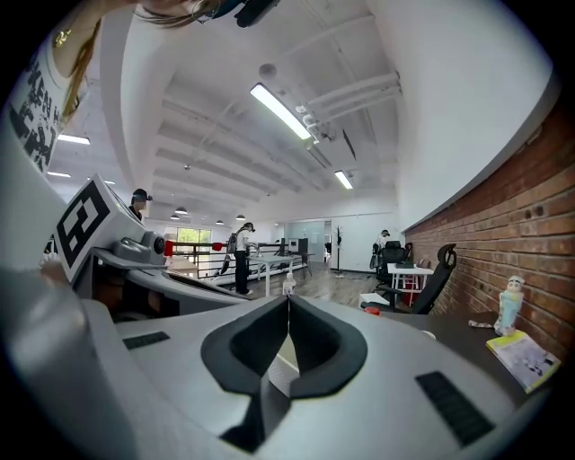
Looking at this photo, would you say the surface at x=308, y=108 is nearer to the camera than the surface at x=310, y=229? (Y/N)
Y
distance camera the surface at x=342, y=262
4.82 m
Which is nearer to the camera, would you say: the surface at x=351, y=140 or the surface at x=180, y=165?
The surface at x=351, y=140
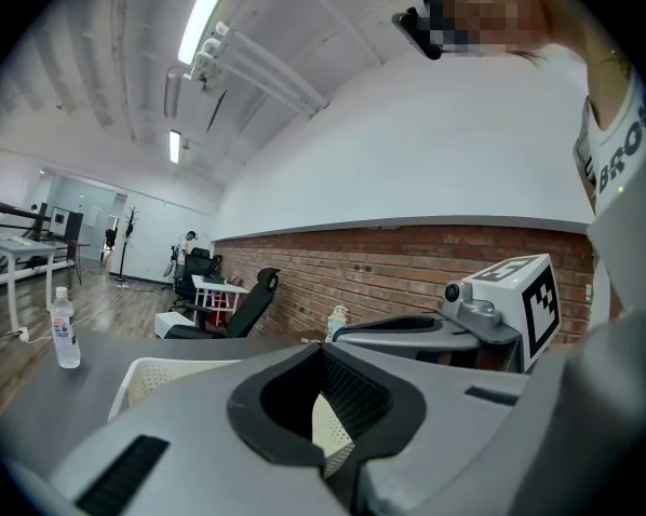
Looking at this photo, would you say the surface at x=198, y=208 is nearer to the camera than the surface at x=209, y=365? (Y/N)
N
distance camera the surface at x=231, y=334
1.00 m
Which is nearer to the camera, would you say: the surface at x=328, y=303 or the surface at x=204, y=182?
The surface at x=328, y=303
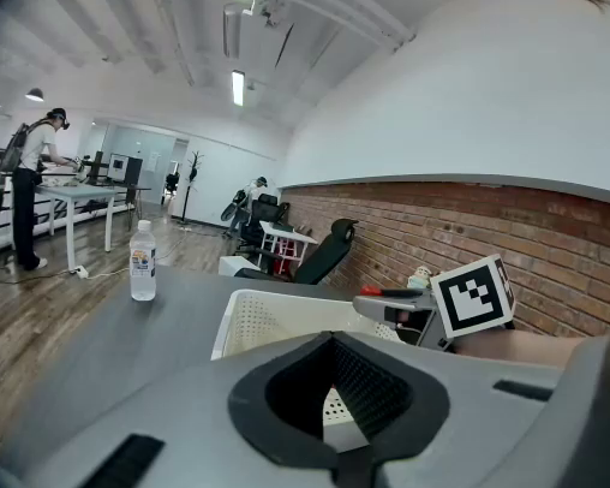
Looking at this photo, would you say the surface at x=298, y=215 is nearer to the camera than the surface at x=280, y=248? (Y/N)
N
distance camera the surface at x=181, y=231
3.52 m
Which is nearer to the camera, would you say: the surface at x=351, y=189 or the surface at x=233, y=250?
The surface at x=351, y=189
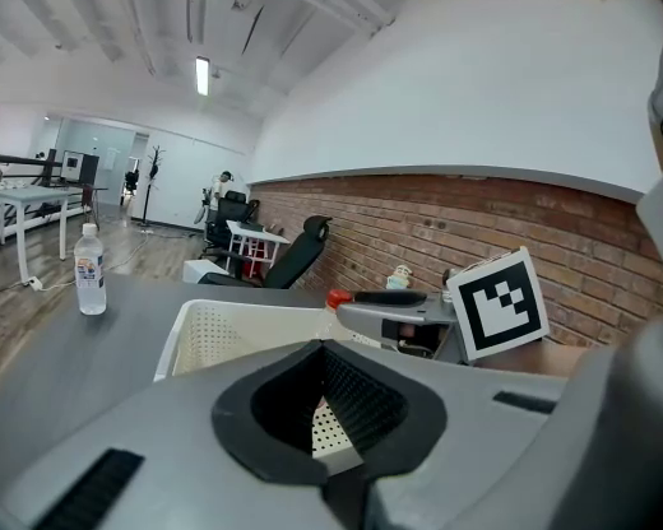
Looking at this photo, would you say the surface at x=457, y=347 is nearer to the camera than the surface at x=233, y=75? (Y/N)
Y
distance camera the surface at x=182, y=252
2.58 m
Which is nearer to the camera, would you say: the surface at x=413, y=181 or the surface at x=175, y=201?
The surface at x=413, y=181
